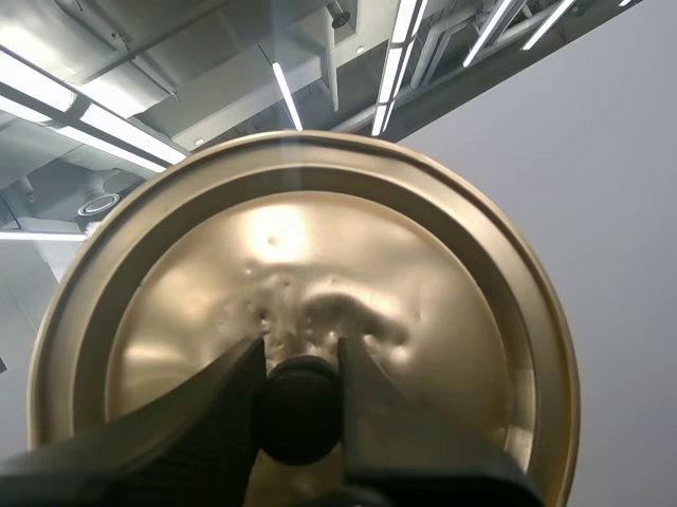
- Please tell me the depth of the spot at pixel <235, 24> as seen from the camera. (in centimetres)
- 226.8 centimetres
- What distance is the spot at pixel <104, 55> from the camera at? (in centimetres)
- 212.8 centimetres
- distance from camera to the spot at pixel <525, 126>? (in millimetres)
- 413 millimetres
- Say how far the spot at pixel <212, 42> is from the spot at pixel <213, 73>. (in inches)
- 10.1 inches
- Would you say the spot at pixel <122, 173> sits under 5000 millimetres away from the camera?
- Yes
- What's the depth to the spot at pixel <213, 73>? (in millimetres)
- 2562 millimetres
